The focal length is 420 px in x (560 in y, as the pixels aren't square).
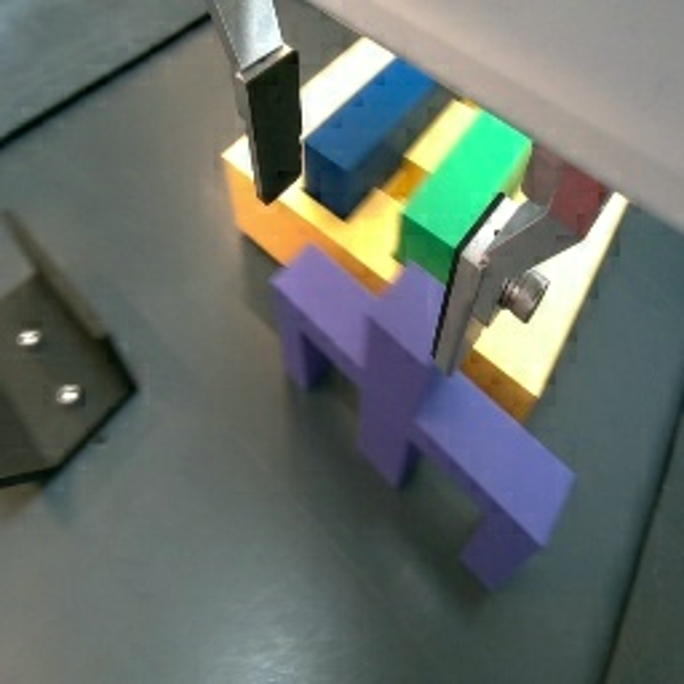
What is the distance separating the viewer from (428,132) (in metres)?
0.300

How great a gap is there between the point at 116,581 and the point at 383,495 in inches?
5.83

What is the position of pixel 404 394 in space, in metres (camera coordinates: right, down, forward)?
(0.031, 0.017, 0.181)

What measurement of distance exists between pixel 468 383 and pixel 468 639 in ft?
0.323

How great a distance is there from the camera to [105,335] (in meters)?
0.231

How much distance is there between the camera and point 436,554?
8.87 inches

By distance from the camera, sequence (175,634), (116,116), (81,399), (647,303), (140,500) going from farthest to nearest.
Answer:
(116,116) → (647,303) → (81,399) → (140,500) → (175,634)

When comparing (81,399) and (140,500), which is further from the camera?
(81,399)

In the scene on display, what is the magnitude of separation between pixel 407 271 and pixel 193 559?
0.527ft

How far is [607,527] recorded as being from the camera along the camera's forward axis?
231 mm

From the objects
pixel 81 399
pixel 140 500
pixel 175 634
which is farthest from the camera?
pixel 81 399

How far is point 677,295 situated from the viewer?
305 mm

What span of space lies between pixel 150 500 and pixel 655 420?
0.311m

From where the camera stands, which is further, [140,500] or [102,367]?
[102,367]

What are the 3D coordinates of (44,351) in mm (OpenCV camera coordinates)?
(-194, 5, 277)

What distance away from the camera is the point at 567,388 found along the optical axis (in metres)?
0.270

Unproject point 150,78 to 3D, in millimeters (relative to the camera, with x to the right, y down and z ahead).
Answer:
(-193, -207, 435)

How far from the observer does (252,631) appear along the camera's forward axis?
0.209 metres

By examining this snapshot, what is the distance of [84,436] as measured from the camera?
0.815 feet

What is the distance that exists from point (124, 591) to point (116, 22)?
42.9 centimetres

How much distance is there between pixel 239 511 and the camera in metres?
0.236

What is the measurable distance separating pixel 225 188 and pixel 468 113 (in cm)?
20.2

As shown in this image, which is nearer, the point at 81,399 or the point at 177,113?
the point at 81,399
